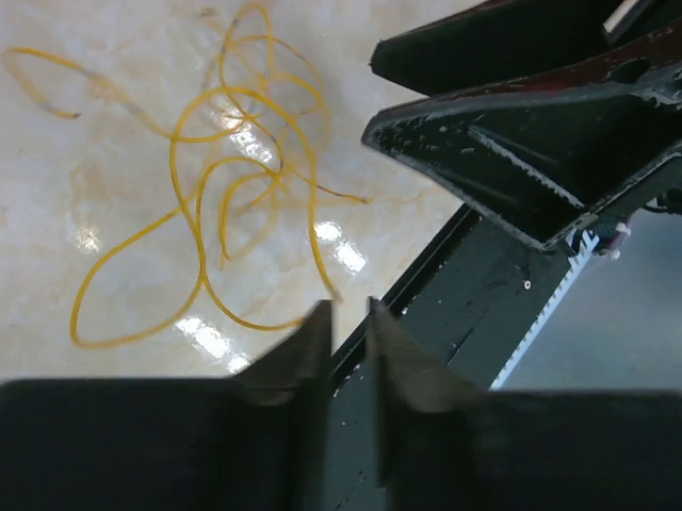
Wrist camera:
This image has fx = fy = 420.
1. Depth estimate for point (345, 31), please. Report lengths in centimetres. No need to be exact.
27 cm
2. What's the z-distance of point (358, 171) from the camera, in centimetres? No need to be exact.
28 cm
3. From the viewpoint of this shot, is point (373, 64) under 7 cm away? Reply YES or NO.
NO
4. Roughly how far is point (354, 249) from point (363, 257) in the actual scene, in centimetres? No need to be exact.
1 cm
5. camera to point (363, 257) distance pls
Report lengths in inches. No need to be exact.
12 in
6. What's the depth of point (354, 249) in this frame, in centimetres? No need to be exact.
29 cm
